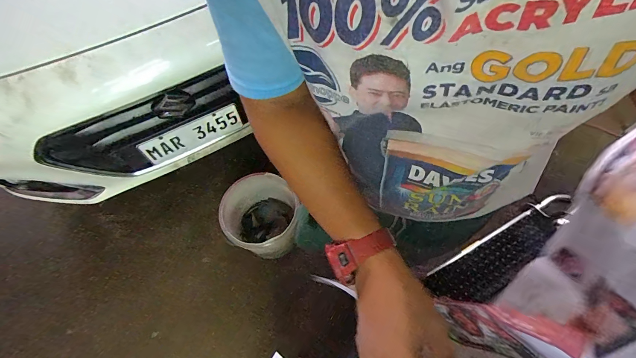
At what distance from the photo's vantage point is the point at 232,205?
1213mm

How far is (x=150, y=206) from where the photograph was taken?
1297 mm

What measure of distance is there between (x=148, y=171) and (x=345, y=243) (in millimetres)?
1136

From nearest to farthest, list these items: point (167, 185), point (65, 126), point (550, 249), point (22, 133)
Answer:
point (550, 249)
point (22, 133)
point (65, 126)
point (167, 185)

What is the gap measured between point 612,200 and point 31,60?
1.50 meters

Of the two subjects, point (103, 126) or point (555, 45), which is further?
point (103, 126)

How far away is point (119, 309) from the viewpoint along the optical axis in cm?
119.9

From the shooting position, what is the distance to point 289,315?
4.655ft

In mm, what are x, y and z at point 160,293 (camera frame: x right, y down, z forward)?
(-675, 488, 1304)

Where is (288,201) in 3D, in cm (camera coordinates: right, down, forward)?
(-13.7, 10.7, 142.7)

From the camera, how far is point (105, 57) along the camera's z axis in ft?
2.83

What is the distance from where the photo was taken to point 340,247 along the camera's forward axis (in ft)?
1.09

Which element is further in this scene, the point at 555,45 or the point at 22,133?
the point at 22,133

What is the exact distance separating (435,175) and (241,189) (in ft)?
3.29

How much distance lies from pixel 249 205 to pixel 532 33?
1208mm

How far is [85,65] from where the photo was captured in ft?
2.79

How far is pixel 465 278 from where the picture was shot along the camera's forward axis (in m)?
0.89

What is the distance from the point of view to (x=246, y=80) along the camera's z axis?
316 millimetres

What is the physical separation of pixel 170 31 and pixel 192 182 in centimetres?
62.0

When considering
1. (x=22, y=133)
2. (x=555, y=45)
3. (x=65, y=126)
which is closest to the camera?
(x=555, y=45)

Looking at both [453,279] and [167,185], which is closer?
[453,279]

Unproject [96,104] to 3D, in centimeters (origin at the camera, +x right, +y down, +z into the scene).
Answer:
(-74.2, -24.9, 102.0)

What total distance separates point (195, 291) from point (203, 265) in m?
0.12
